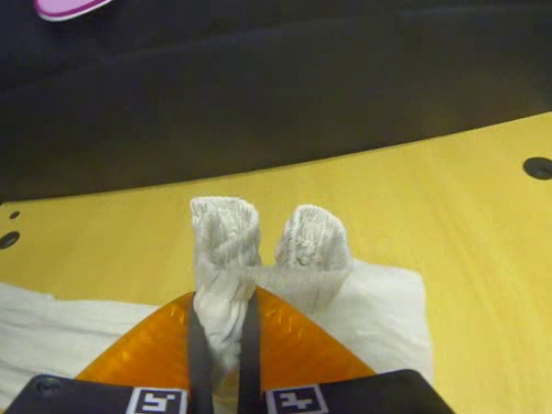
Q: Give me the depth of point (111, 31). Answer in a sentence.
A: Point (111, 31) sits 12.5 inches from the camera.
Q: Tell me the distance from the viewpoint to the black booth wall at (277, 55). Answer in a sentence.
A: The image puts the black booth wall at (277, 55) at a depth of 14.5 inches.
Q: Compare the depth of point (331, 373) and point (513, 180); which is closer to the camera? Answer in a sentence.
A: Depth-wise, of point (331, 373) and point (513, 180), the nearer is point (331, 373).
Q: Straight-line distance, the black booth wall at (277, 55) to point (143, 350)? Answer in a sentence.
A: Measured in 3D, the distance from the black booth wall at (277, 55) to point (143, 350) is 14.5 inches.
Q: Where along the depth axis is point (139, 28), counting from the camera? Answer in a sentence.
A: The image puts point (139, 28) at a depth of 12.7 inches.
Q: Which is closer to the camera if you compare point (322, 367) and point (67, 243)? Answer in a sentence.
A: Comparing point (322, 367) with point (67, 243), the nearer to the camera is point (322, 367).
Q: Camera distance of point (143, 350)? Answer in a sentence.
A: The distance between the lens and point (143, 350) is 3.8 inches.
